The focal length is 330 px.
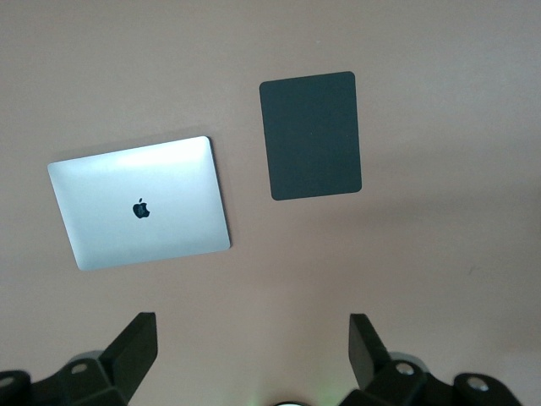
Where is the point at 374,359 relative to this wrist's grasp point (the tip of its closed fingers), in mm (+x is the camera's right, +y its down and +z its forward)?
(46, -8, -49)

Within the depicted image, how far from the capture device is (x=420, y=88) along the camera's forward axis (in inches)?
22.01

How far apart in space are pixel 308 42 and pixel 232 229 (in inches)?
13.91

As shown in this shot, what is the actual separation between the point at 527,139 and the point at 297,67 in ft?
1.388

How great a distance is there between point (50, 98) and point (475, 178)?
30.54 inches

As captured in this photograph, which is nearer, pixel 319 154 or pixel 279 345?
pixel 319 154

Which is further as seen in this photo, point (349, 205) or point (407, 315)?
point (407, 315)

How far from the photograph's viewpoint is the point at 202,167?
585 mm

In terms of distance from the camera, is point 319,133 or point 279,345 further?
point 279,345

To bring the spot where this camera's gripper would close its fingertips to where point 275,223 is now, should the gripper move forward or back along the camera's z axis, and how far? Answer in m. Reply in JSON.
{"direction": "forward", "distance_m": 0.451}

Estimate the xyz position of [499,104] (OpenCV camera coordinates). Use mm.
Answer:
(391, -177, 562)

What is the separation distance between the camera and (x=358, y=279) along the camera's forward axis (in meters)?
0.635

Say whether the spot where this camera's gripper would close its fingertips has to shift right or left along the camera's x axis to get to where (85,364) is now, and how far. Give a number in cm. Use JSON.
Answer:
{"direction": "left", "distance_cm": 5.0}

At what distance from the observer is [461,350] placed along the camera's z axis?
2.171 ft

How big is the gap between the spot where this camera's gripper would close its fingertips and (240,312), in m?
0.516

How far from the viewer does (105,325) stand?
669 mm

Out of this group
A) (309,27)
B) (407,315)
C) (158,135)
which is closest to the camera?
(309,27)

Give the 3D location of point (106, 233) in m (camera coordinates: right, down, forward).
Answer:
(-0.318, 0.052, 0.620)

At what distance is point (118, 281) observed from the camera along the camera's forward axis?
648mm

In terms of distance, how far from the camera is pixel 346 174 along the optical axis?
59.2cm

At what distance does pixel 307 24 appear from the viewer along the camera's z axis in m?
0.542

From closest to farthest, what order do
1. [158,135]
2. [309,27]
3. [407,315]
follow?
1. [309,27]
2. [158,135]
3. [407,315]

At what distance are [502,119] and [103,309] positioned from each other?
0.834 metres

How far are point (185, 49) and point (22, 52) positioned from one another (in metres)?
0.285

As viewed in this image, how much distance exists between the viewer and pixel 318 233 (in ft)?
2.024

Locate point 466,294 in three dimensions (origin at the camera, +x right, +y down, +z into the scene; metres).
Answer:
(0.378, 0.172, 0.636)

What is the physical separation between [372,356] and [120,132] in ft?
1.949
